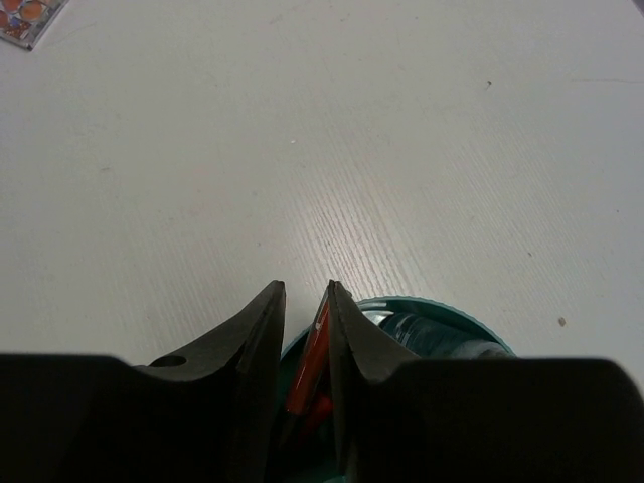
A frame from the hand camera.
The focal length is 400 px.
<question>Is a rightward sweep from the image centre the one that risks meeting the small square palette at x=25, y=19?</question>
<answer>no</answer>
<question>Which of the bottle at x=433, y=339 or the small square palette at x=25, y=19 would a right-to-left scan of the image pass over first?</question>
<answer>the bottle</answer>
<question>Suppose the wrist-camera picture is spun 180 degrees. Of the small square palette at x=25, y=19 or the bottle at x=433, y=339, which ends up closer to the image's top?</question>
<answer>the bottle</answer>
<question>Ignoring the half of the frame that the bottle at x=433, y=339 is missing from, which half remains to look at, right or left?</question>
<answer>right</answer>
